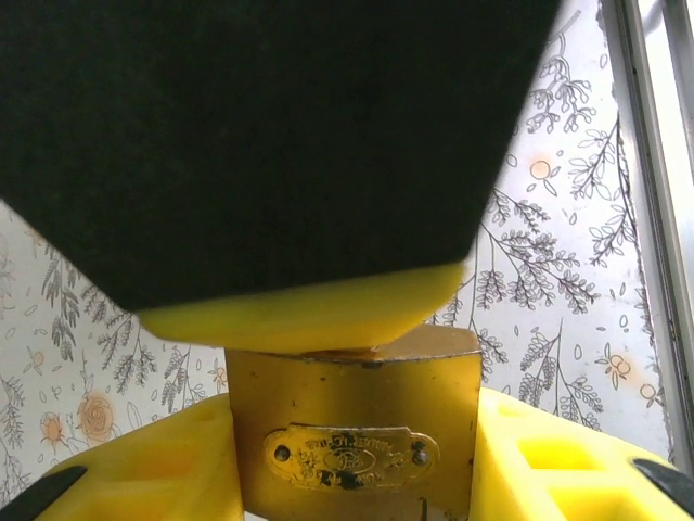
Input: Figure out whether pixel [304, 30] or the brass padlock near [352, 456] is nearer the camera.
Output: pixel [304, 30]
